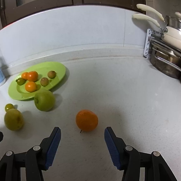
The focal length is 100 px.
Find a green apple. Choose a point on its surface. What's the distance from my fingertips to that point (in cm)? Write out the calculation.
Where the fingertips would meet: at (83, 129), depth ≈ 12.9 cm
Green apple: at (44, 100), depth ≈ 19.5 cm
Ahead = object depth - fingertip depth = 19.5 - 12.9 = 6.6 cm
Right of the fingertips ≈ -7.9 cm
Down from the fingertips ≈ -4.0 cm
Total distance = sqrt(ahead^2 + right^2 + down^2) = sqrt(6.6^2 + (-7.9)^2 + (-4.0)^2) = 11.0 cm
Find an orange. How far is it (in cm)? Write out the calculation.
Location: (86, 120)
Edge pixels: (75, 120), (98, 120)
Apparent size = 98 - 75 = 23 px
Real size ≈ 4.0 cm
Depth = focal length * real size / apparent size = 100 * 4.0 / 23 = 17.4 cm
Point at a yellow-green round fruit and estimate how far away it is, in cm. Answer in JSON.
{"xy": [13, 119], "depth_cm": 16.5}
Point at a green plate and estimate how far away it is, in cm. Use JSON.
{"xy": [58, 68], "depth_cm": 33.1}
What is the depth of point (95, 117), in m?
0.17
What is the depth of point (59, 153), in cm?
15.6
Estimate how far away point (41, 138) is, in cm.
17.7
